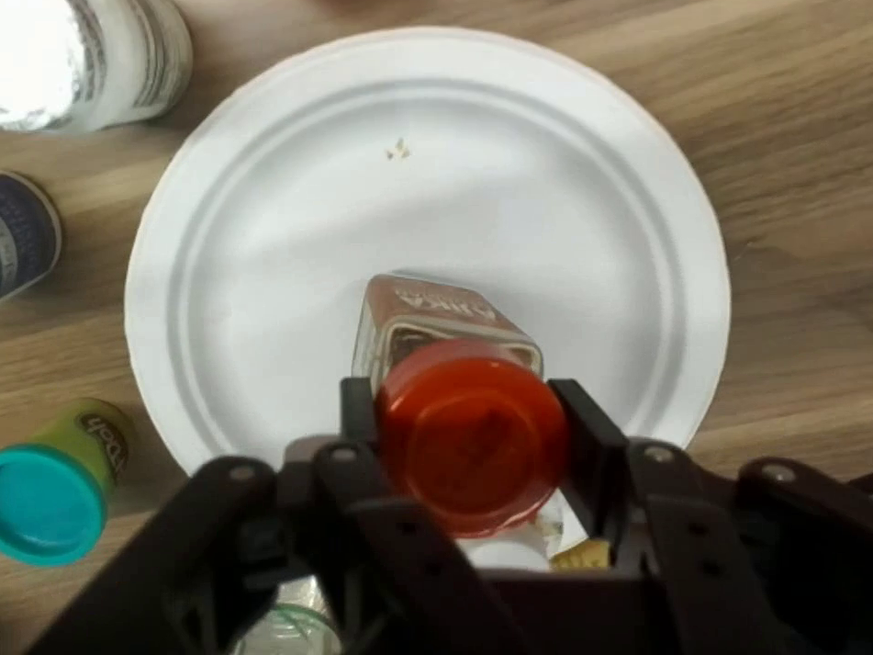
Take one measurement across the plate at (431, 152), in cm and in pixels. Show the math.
Actual size ~ 20.3 cm
Edges: (130, 260), (717, 227)
Apparent size = sqrt((717 - 130)**2 + (260 - 227)**2) = 588 px
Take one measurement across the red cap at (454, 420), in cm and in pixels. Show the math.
Actual size ~ 4.5 cm
Edges: (395, 366), (544, 501)
Apparent size = sqrt((544 - 395)**2 + (501 - 366)**2) = 201 px
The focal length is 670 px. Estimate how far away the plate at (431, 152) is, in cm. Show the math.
Distance from the camera = focal length * actual size / apparent size = 670 * 20.3 / 588 = 23.1 cm
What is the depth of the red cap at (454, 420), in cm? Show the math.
Distance from the camera = focal length * actual size / apparent size = 670 * 4.5 / 201 = 15.0 cm
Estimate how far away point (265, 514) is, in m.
0.114
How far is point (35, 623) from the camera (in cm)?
34.4
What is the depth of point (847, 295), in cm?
24.9
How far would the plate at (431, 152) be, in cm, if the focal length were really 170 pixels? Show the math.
Distance from the camera = focal length * actual size / apparent size = 170 * 20.3 / 588 = 5.9 cm
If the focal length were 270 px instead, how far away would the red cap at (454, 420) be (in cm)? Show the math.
Distance from the camera = focal length * actual size / apparent size = 270 * 4.5 / 201 = 6.0 cm
